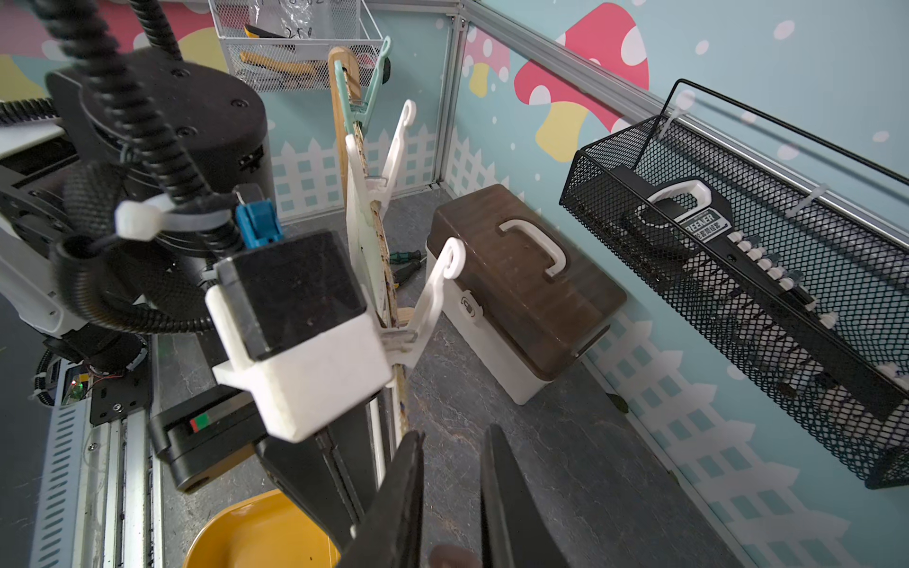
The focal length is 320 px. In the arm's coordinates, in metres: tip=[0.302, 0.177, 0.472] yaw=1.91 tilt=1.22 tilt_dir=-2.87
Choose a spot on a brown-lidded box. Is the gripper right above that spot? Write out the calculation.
Brown-lidded box: pixel (547, 312)
Going straight down, the gripper lands at: (387, 559)
Offset right in the image ≈ 0.185 m
Offset up in the image ≈ 0.248 m
Image right, in the arm's axes = (cos(yaw), sin(yaw)) = (cos(1.91), sin(1.91)) = (-0.333, 0.943)
Image up, in the arm's axes = (-sin(yaw), cos(yaw)) = (-0.943, -0.333)
Move = offset right * image right + offset up * image up = 0.185 * (-0.333, 0.943) + 0.248 * (-0.943, -0.333) = (-0.295, 0.092) m
Target = tip + move = (0.302, 0.177) + (-0.295, 0.092) = (0.007, 0.269) m
Distance to move = sqrt((-0.295)^2 + 0.092^2) = 0.309 m
Lined up (within 0.02 m)? 0.309 >= 0.02, so no
